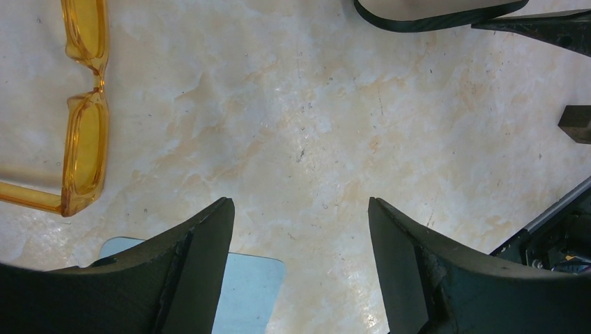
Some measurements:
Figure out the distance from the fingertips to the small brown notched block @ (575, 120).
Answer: From the end effector fingertips to the small brown notched block @ (575, 120) it is 0.419 m.
